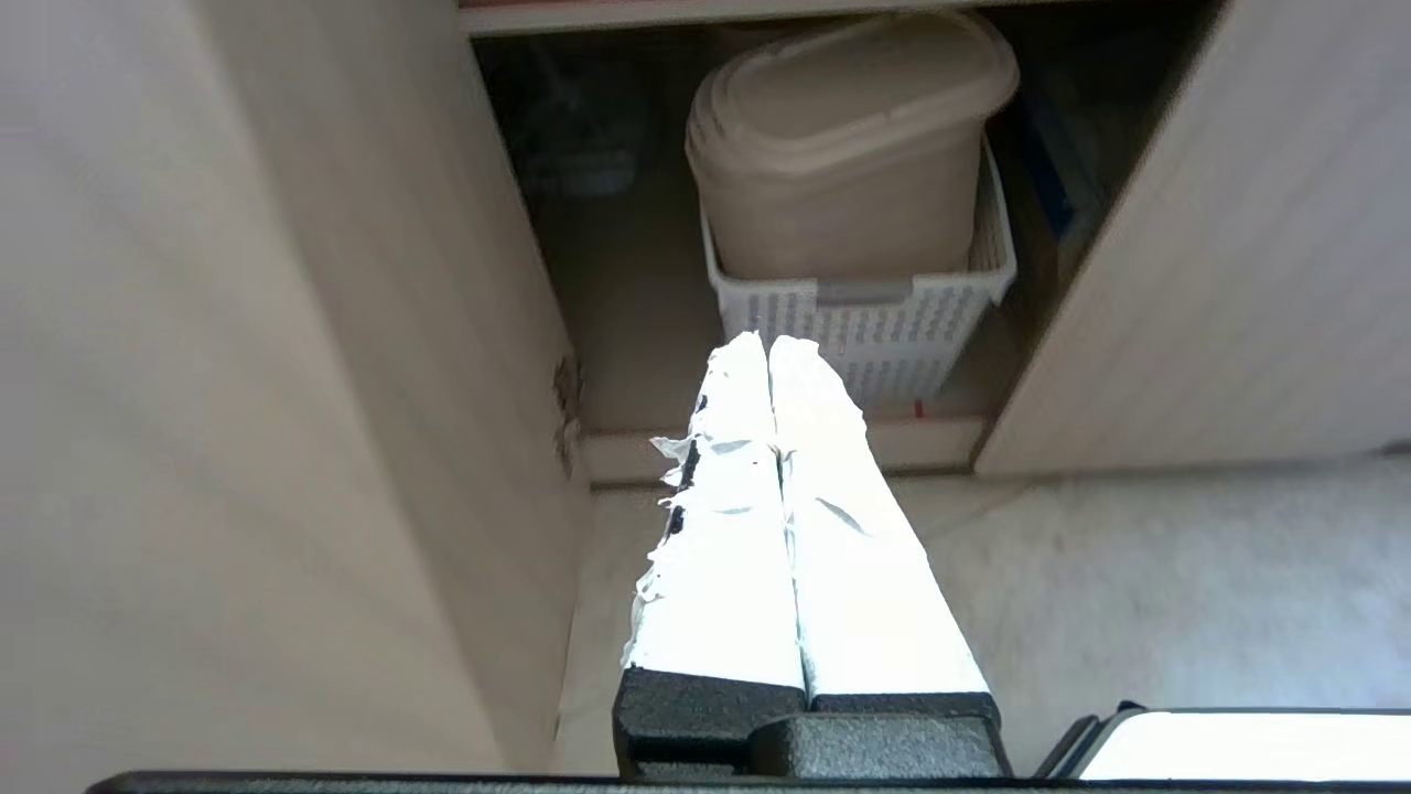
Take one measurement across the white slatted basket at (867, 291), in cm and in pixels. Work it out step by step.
Real span ≈ 25.1 cm
Edge pixels: (724, 325), (1014, 257)
Apparent span = √((1014 - 724)² + (325 - 257)²) = 298 px
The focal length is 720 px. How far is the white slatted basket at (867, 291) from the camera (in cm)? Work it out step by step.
Depth = focal length × real span / apparent span = 720 × 25.1 / 298 = 60.6 cm
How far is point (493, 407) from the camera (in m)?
0.493
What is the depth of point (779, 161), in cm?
51.4
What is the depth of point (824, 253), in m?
0.596
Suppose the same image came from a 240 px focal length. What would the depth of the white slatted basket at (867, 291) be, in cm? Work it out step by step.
Depth = focal length × real span / apparent span = 240 × 25.1 / 298 = 20.2 cm
